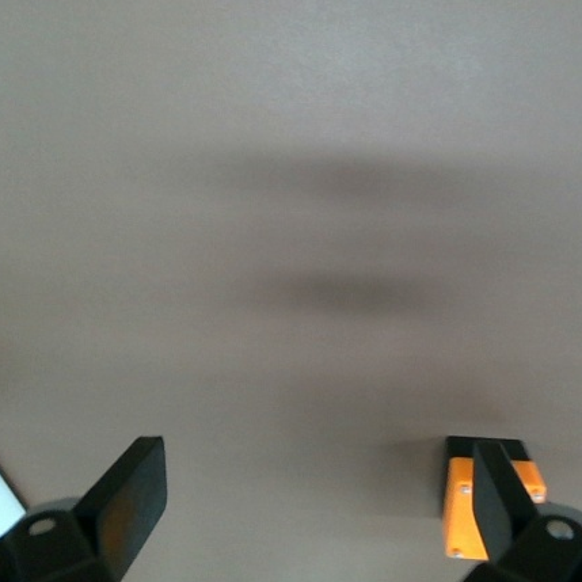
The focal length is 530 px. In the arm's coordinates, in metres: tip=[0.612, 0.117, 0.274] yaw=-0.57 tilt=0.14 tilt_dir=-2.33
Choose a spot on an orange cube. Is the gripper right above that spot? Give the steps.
Orange cube: pixel (460, 512)
Spot straight below the gripper: (351, 250)
Error right in the picture ≈ 0.090 m
Error up in the picture ≈ -0.211 m
Picture right, in the arm's axes = (cos(yaw), sin(yaw)) = (cos(-0.57), sin(-0.57)) = (0.842, -0.540)
Picture up, in the arm's axes = (-sin(yaw), cos(yaw)) = (0.540, 0.842)
Move = error right × picture right + error up × picture up = 0.090 × (0.842, -0.540) + (-0.211) × (0.540, 0.842) = (-0.038, -0.226) m
New position = tip + move = (0.612, 0.117) + (-0.038, -0.226) = (0.574, -0.109) m
Length of the move = √((-0.038)² + (-0.226)²) = 0.229 m
Lined up (within 0.02 m)? 0.229 ≥ 0.02, so no
